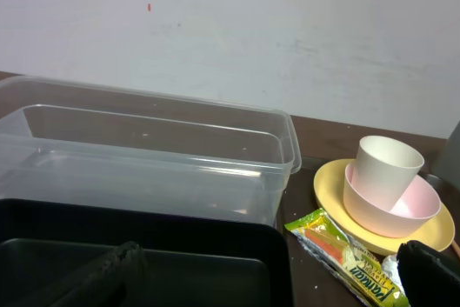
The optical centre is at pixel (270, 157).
State the position of the snack wrapper relative to the fingertips of the gripper as x, y, z values in centimeters, with the camera axes being x right, y down, z forward. -> [8.7, 7.9, 20.0]
